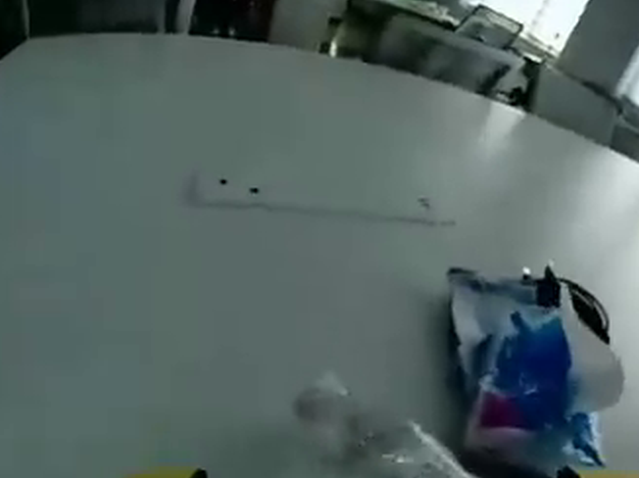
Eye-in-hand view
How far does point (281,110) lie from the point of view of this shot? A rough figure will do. Around 0.55 meters
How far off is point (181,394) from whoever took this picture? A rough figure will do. Around 0.25 meters
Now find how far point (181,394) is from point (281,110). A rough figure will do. Around 0.41 meters
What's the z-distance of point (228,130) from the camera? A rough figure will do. Around 0.49 meters
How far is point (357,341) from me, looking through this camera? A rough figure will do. Around 0.30 meters
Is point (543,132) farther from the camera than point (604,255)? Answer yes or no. Yes
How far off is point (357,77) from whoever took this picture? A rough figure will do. Around 0.73 meters
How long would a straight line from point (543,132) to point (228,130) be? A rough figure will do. Around 0.63 meters
